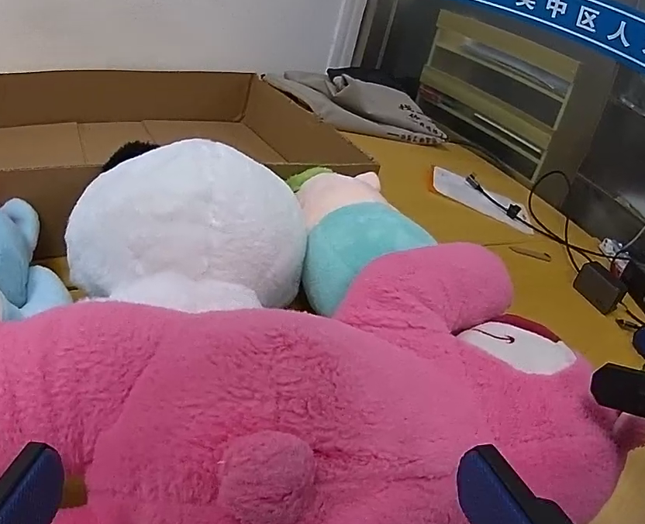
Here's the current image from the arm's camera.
- Is the surface at [568, 247] more than 100 centimeters from where the picture was taken?
= No.
- Say the depth of the surface at [143, 399]. Give it in cm. Just the number.
= 14.0
- At what distance from the camera does the surface at [102, 448] appear (cm)? Just the number.
= 13.5
- The surface at [169, 153] is it farther from camera than the surface at [355, 311]?
= Yes.
- distance camera the surface at [636, 202]
Give it in cm. Just the number.
= 73.9
- What distance separates the surface at [526, 102] from the camera (cm)? Just the number.
= 91.6
- How long would a straight line from the surface at [143, 399] to the surface at [526, 102] be (cm)? Just the number.
= 100.0
